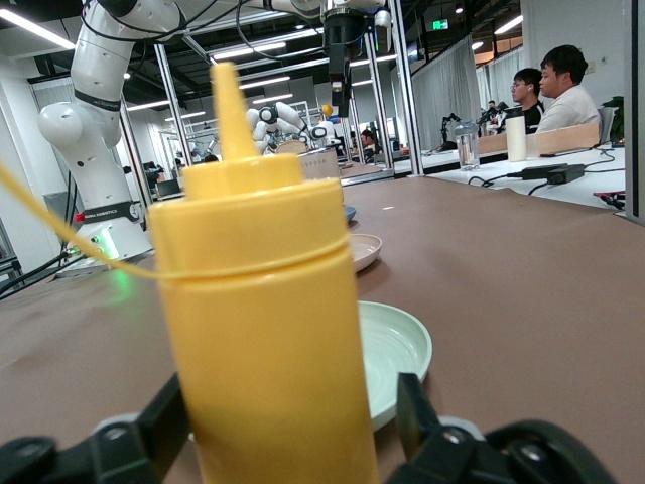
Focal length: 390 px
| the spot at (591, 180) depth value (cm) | 89.1 |
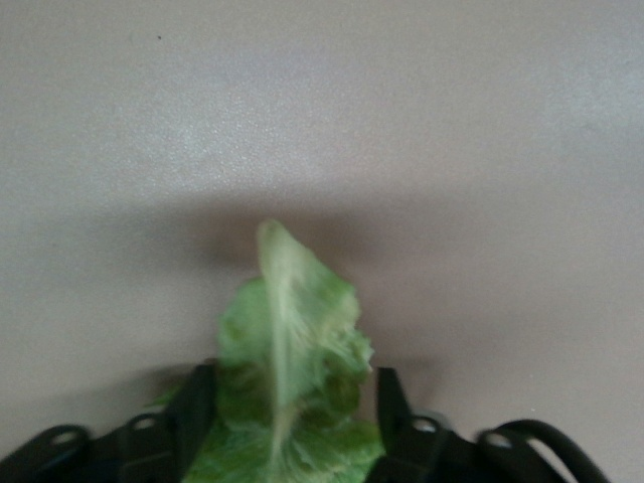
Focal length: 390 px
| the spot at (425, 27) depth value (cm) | 14.8 |
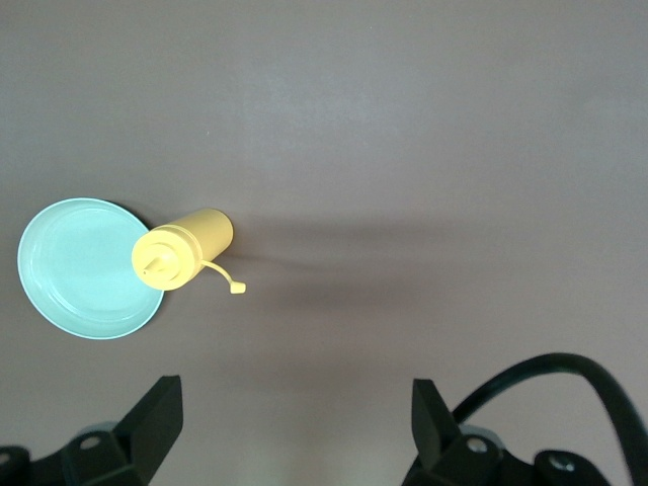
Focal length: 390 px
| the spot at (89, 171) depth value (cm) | 52.2 |
